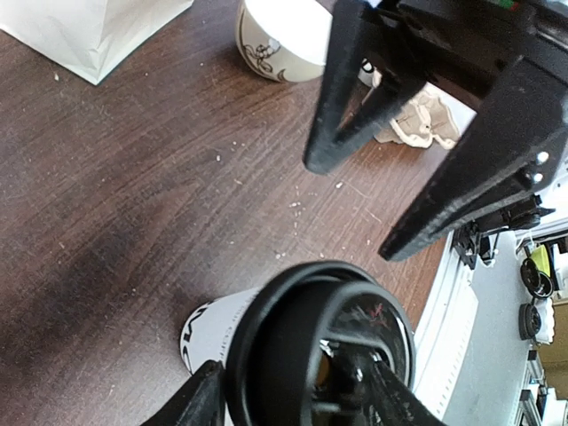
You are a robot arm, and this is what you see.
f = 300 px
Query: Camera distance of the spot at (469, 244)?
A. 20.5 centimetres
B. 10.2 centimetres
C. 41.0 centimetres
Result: C
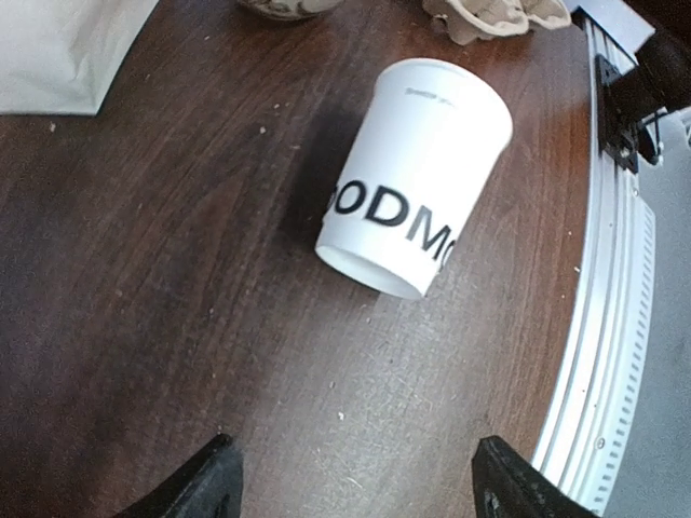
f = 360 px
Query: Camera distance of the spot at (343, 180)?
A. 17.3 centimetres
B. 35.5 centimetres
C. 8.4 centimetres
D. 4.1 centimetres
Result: A
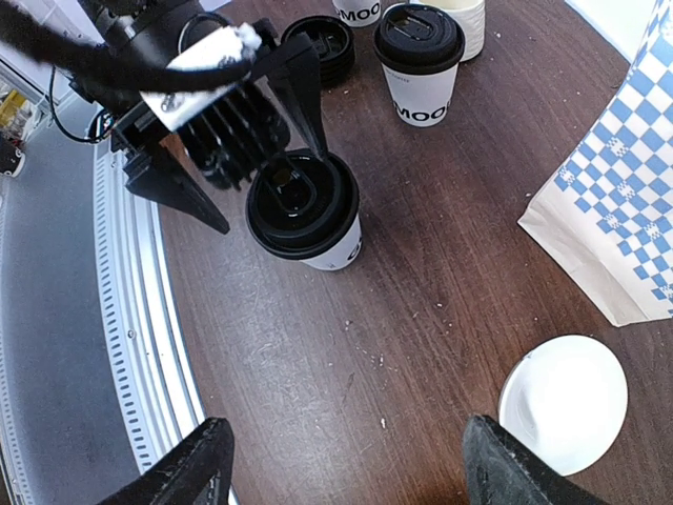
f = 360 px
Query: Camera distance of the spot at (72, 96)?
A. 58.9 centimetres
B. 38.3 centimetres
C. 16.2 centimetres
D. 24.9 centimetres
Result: A
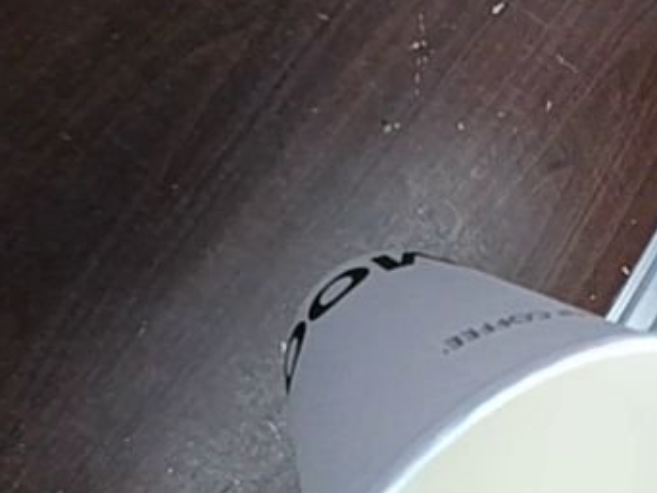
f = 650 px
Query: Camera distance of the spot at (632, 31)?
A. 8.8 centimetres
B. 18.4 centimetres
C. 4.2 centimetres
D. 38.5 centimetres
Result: D
